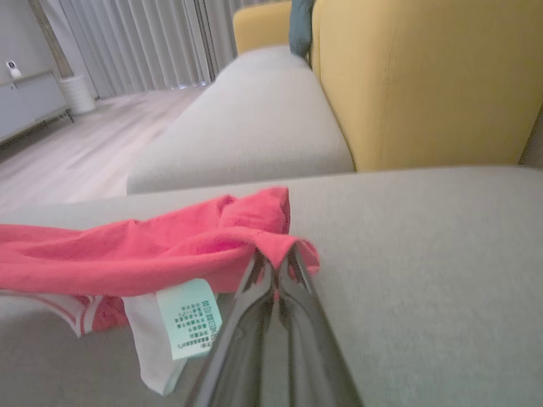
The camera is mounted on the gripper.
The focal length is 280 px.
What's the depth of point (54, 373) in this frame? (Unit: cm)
22.9 cm
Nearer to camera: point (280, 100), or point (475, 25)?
point (475, 25)
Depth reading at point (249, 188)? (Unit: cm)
46.8 cm
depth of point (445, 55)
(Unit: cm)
45.1 cm
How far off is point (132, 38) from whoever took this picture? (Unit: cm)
345.6 cm
